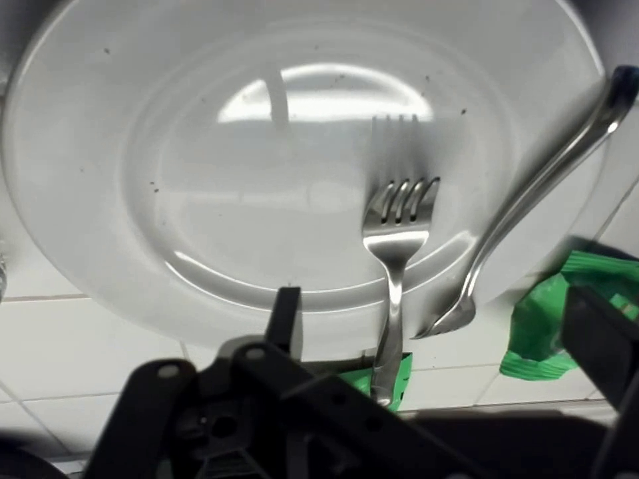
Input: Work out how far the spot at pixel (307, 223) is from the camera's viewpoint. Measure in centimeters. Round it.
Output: 21 centimeters
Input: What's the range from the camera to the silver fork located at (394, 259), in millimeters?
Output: 220 millimeters
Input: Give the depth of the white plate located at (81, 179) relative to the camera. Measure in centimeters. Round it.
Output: 17 centimeters
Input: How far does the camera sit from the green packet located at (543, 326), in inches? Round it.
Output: 11 inches
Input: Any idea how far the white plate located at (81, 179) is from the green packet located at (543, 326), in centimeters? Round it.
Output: 24 centimeters
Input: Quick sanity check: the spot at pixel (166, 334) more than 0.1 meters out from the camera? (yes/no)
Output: yes
